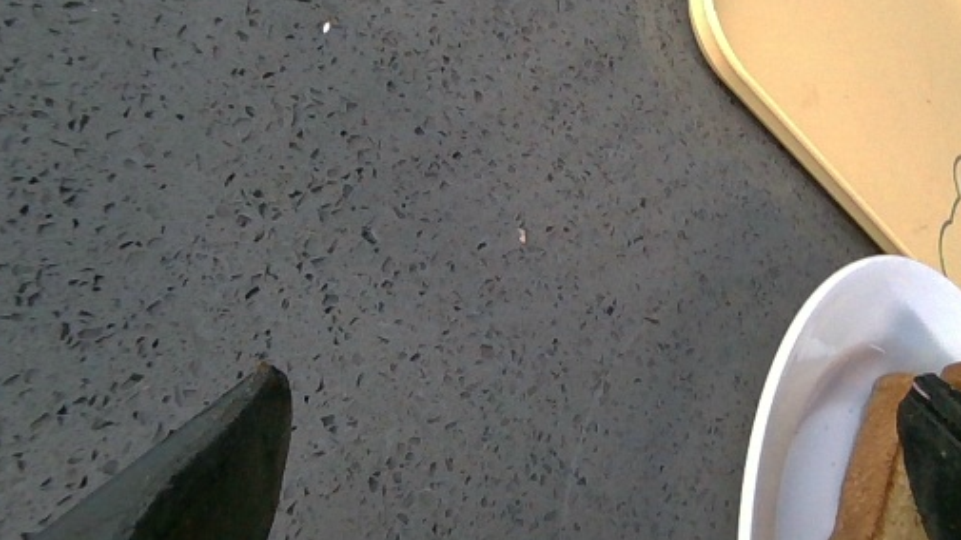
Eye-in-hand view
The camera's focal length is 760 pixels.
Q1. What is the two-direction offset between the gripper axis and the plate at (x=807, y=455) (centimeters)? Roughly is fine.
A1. Move the gripper 8 cm to the right and 12 cm down.

